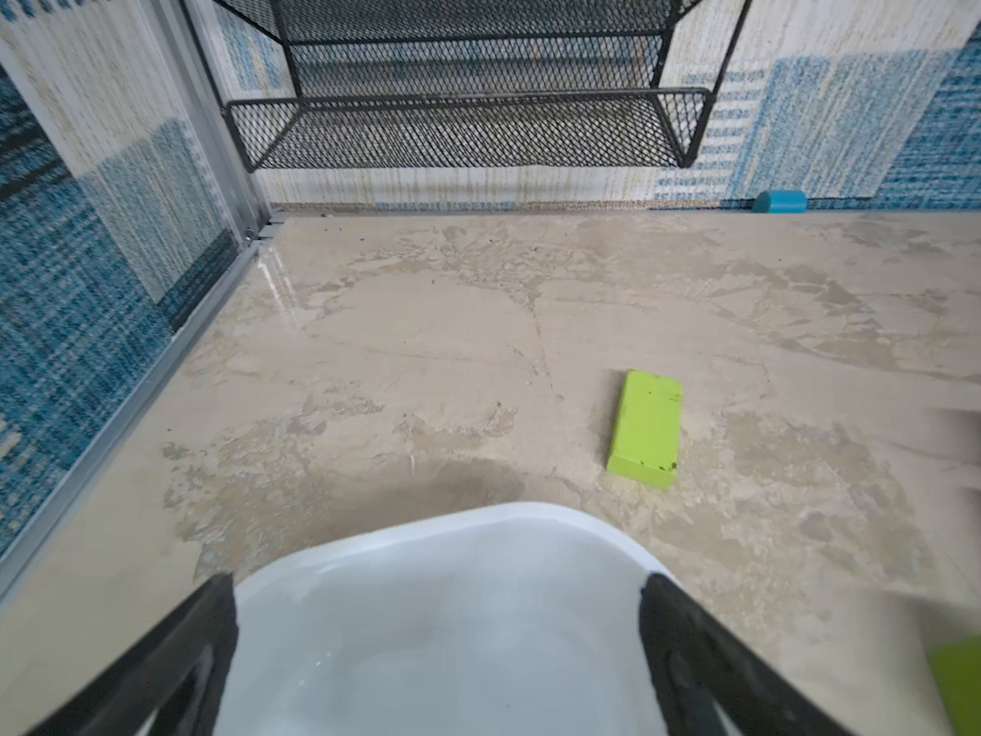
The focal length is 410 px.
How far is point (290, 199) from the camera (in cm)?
45.9
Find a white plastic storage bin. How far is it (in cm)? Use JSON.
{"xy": [461, 622], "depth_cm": 16.4}
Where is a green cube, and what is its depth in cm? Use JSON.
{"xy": [645, 443], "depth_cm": 20.4}
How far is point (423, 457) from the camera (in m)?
0.224
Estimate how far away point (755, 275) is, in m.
0.297
